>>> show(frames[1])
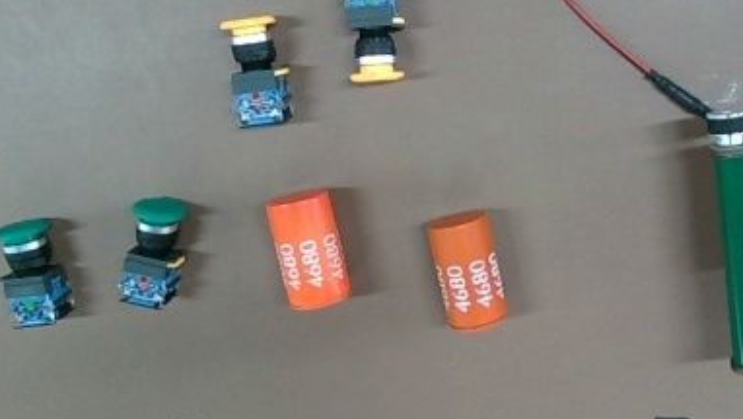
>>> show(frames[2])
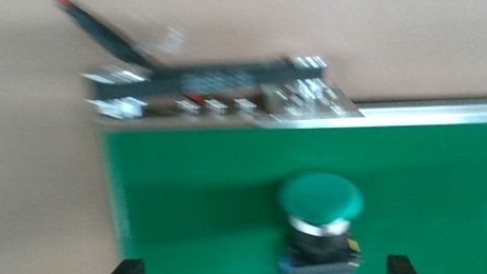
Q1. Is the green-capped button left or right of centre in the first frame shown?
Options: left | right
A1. left

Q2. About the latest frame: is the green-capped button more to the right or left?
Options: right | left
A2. right

